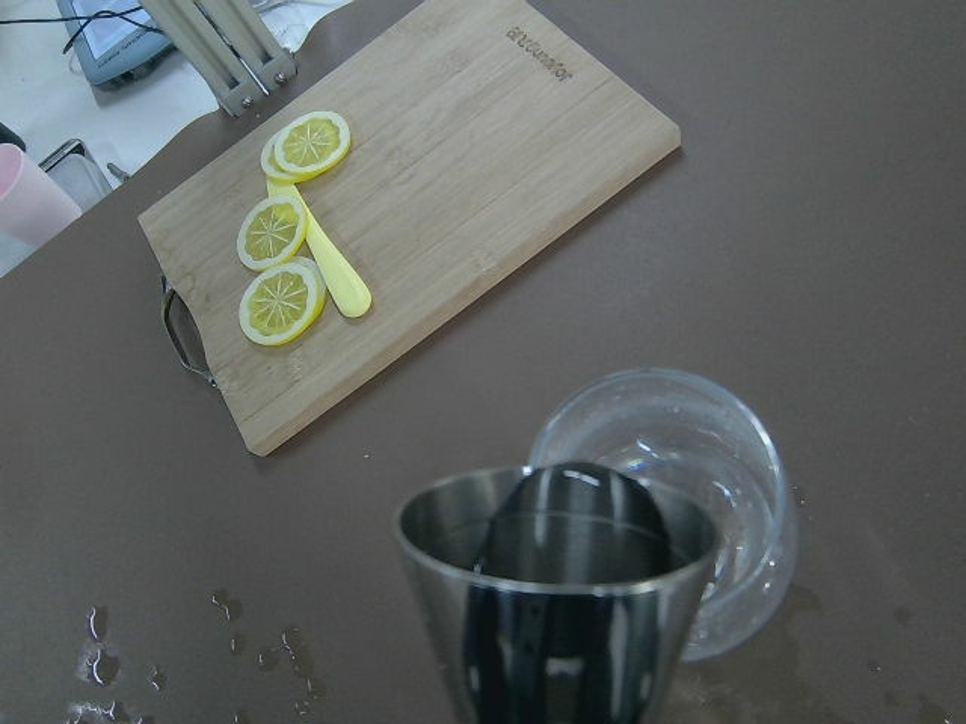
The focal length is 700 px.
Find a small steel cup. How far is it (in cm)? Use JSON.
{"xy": [589, 637], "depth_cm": 17.1}
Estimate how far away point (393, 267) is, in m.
0.448
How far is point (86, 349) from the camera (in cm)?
52.6
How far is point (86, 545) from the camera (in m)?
0.458
